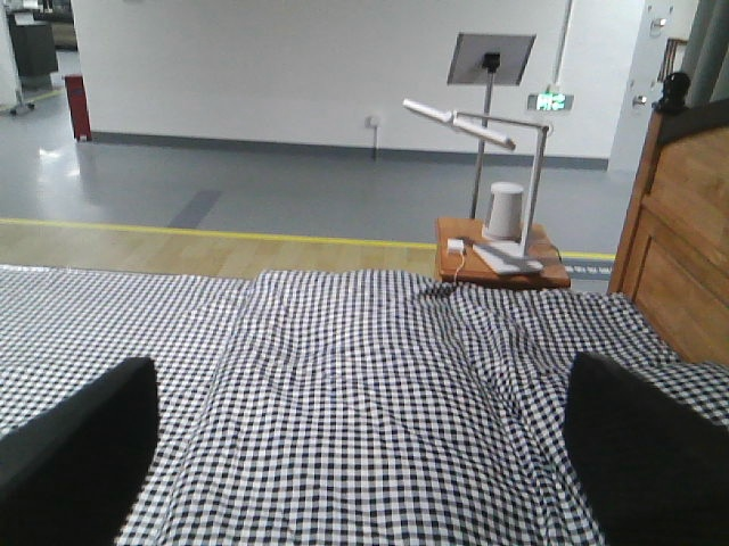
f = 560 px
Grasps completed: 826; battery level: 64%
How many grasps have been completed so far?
826 grasps
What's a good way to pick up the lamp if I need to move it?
Hold it by its upright post while supporting the base, and keep clear of the hinged arm.
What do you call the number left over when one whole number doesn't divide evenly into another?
It's called the remainder.
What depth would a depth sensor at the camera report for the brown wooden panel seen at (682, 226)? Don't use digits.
One hundred twenty-seven centimetres
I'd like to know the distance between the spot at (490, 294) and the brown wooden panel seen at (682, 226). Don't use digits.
Forty-eight centimetres
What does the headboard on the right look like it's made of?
Brown wood
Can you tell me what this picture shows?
A bed with a black and white checked cover, next to a small table holding a lamp and a white cylindrical object, in a large room with a grey floor.
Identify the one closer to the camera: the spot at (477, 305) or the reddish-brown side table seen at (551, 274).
The spot at (477, 305)
